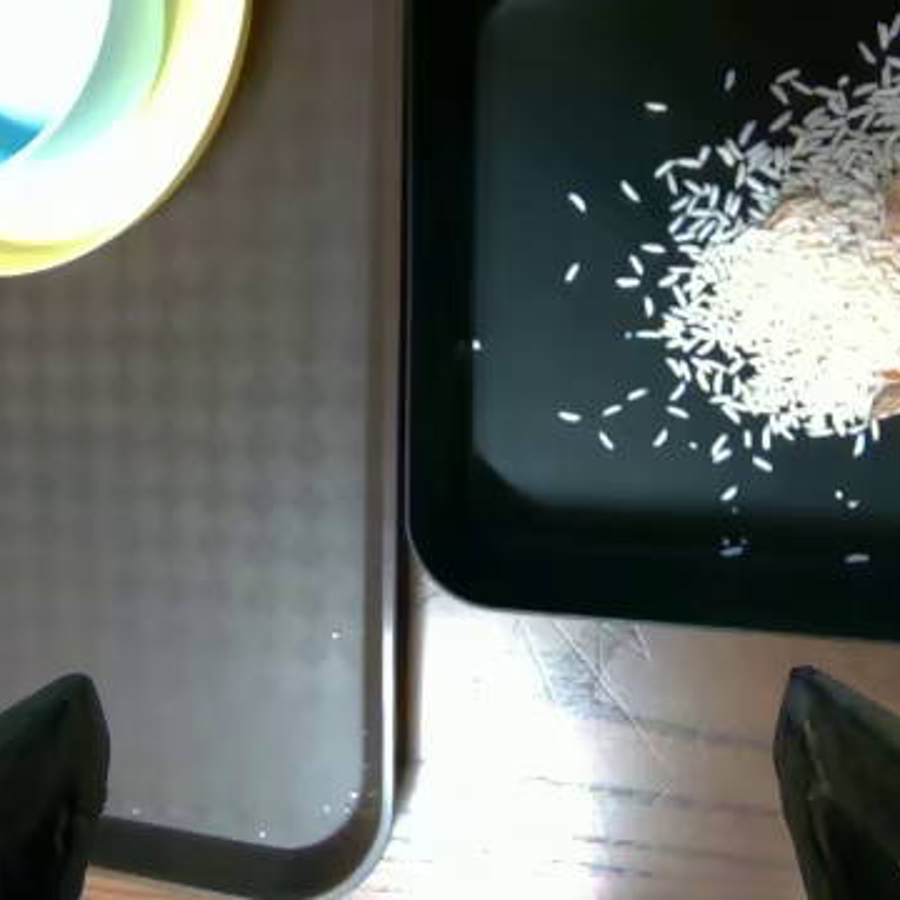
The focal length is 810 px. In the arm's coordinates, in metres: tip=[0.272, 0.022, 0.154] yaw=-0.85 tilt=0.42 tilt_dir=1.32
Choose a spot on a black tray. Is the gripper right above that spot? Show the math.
Black tray: pixel (563, 526)
Going straight down, the gripper lands at: (555, 514)
Gap right in the picture: about 0.002 m
Gap up in the picture: about -0.003 m
Picture right, in the arm's axes = (cos(yaw), sin(yaw)) = (cos(-0.85), sin(-0.85)) = (0.660, -0.751)
Picture up, in the arm's axes = (-sin(yaw), cos(yaw)) = (0.751, 0.660)
Move = gap right * picture right + gap up * picture up = 0.002 * (0.660, -0.751) + (-0.003) * (0.751, 0.660) = (-0.001, -0.003) m
Target = tip + move = (0.272, 0.022) + (-0.001, -0.003) = (0.271, 0.019) m
Distance to move = sqrt((-0.001)^2 + (-0.003)^2) = 0.003 m
Lined up (within 0.02 m)? 0.003 < 0.02, so yes
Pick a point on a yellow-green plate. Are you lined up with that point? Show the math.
Yellow-green plate: pixel (13, 253)
Going straight down, the gripper lands at: (555, 514)
Gap right in the picture: about -0.188 m
Gap up in the picture: about 0.084 m
Picture right, in the arm's axes = (cos(yaw), sin(yaw)) = (cos(-0.85), sin(-0.85)) = (0.660, -0.751)
Picture up, in the arm's axes = (-sin(yaw), cos(yaw)) = (0.751, 0.660)
Move = gap right * picture right + gap up * picture up = -0.188 * (0.660, -0.751) + 0.084 * (0.751, 0.660) = (-0.061, 0.197) m
Target = tip + move = (0.272, 0.022) + (-0.061, 0.197) = (0.211, 0.219) m
Distance to move = sqrt((-0.061)^2 + 0.197^2) = 0.206 m
Lined up (within 0.02 m)? 0.206 >= 0.02, so no
